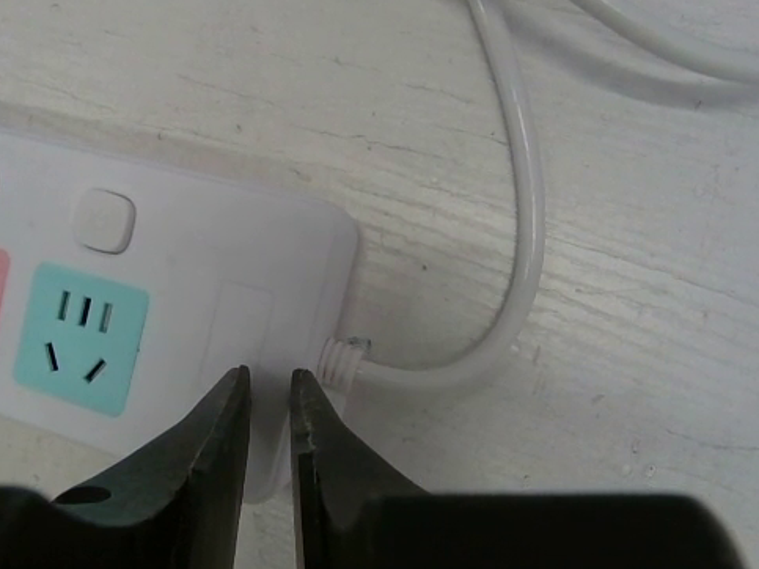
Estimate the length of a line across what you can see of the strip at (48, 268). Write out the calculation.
True size ≈ 7.8 cm
Endpoints: (11, 416), (78, 150)
Size in the image = √((78 - 11)² + (416 - 150)²) = 274 px
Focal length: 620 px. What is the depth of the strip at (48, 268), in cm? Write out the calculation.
Depth = focal length · true size / size in the image = 620 · 7.8 / 274 = 17.6 cm
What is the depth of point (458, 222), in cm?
16.9
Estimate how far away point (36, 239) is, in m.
0.17
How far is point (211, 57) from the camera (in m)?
0.18
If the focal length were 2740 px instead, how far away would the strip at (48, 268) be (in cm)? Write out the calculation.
Depth = focal length · true size / size in the image = 2740 · 7.8 / 274 = 78.0 cm
